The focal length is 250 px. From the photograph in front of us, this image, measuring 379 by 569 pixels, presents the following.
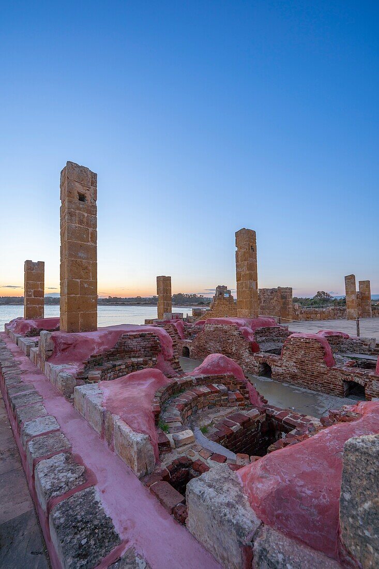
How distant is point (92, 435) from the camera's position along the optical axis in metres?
2.54

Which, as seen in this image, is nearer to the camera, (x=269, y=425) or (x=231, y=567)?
(x=231, y=567)

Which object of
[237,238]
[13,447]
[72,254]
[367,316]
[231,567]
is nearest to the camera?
[231,567]

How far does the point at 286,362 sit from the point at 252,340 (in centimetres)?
144

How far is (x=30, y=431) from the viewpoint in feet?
8.48

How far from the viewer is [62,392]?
370 centimetres

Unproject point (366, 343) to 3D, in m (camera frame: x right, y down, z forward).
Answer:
(5.73, 1.92, 8.07)

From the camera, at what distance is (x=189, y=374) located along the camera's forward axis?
4754 mm

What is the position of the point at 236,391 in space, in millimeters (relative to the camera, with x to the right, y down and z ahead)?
(867, 1988, 4641)

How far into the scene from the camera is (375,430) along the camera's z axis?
2.09m

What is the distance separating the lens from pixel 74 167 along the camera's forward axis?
19.5ft

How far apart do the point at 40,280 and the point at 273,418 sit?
440 inches

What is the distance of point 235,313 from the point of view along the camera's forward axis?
1570cm

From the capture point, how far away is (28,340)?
7.04 m

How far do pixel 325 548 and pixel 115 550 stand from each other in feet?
3.49

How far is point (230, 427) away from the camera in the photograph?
11.7 feet

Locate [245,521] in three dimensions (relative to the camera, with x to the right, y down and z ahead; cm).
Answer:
(29, 121, 127)

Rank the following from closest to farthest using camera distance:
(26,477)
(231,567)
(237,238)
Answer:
(231,567) → (26,477) → (237,238)

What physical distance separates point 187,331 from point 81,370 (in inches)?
315

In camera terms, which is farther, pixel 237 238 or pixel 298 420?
pixel 237 238

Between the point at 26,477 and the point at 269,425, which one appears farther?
the point at 269,425

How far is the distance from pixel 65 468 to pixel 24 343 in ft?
19.0

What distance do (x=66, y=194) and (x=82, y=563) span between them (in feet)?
20.7
